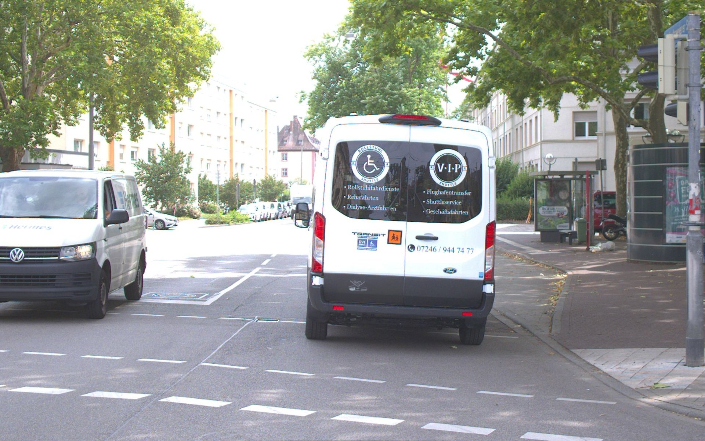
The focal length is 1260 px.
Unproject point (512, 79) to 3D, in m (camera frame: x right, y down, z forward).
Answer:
(6.02, -5.04, 46.69)

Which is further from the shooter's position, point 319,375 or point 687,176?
point 687,176

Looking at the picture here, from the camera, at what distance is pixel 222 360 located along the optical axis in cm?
1202

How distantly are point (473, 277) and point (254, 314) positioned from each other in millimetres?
5312

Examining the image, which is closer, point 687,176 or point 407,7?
point 687,176

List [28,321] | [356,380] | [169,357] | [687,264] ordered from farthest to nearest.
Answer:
[687,264] > [28,321] > [169,357] > [356,380]

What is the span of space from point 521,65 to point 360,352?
2779 cm

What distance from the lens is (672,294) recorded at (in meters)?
20.2

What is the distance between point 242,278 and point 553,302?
758 cm

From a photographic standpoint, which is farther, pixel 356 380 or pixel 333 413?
pixel 356 380

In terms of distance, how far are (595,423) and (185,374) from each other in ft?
12.2

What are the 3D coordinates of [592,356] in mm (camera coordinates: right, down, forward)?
(2585, 1494, 13451)

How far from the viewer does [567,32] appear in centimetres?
3116

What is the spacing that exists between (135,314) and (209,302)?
2.30 metres

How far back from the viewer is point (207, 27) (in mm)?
53227

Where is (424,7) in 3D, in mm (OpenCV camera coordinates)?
(2144, -5986, 36442)

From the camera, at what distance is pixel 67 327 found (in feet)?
50.0

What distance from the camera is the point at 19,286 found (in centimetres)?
1560

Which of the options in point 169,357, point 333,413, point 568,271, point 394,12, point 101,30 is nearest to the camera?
point 333,413

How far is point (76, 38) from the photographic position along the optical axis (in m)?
56.6

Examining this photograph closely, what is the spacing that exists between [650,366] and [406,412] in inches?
154

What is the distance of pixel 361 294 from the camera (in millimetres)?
12637

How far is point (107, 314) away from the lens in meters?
16.4
